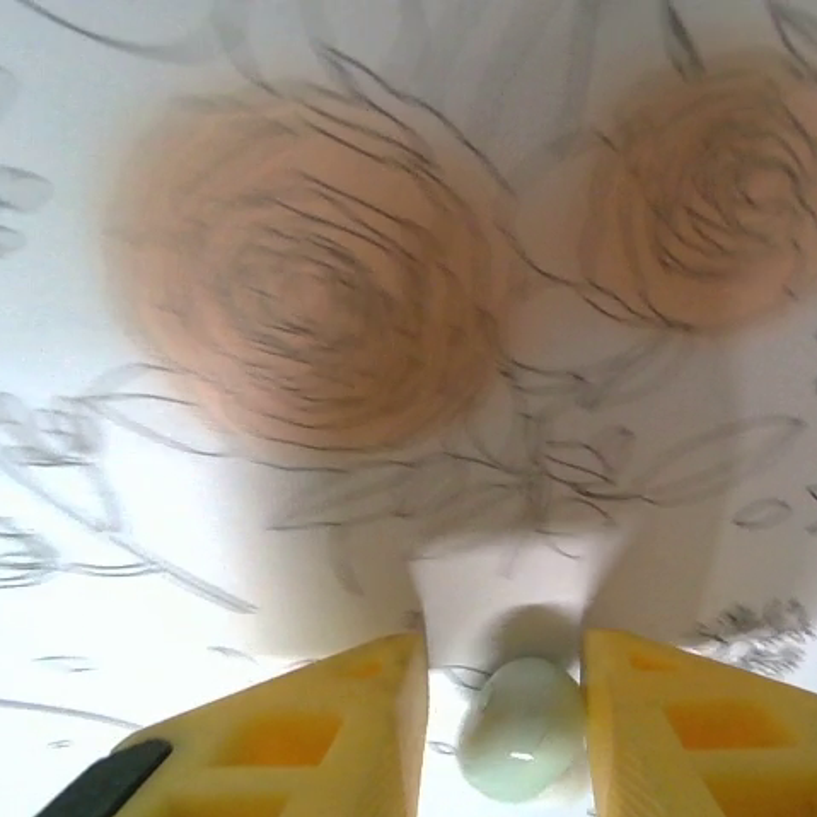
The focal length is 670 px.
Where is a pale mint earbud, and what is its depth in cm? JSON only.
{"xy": [522, 734], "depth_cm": 8.7}
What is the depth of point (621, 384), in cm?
7.4
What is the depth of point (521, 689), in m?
0.09
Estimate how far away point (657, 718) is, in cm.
6.7
